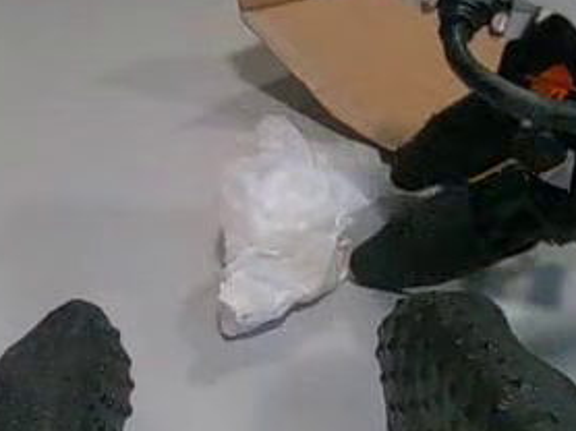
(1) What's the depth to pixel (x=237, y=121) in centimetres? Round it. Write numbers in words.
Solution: thirty-nine centimetres
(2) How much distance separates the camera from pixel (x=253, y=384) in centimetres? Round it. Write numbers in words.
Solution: twenty-six centimetres
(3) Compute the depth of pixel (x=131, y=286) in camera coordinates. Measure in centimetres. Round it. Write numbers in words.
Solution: thirty centimetres
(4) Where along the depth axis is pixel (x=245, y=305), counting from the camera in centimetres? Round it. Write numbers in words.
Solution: twenty-six centimetres
